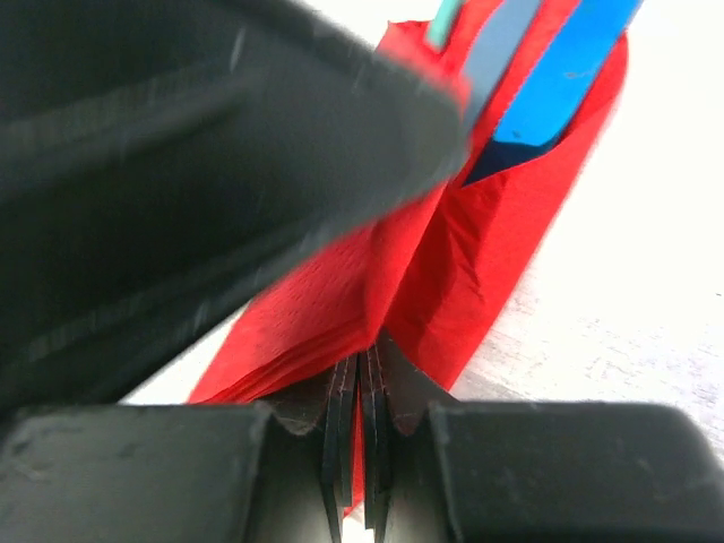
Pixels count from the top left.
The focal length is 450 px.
pixel 407,172 depth value (centimeters): 6
closer one (pixel 668,167, pixel 473,151): pixel 668,167
distance pixel 407,172 to pixel 423,102 (centimeters): 1
pixel 423,102 depth (from camera) (centimeters): 6
viewer distance to pixel 574,233 (centimeters): 14
pixel 507,282 observed depth (centimeters): 14
pixel 668,167 ↔ pixel 507,282 distance (centimeters): 5
pixel 441,138 camera distance (centimeters): 6
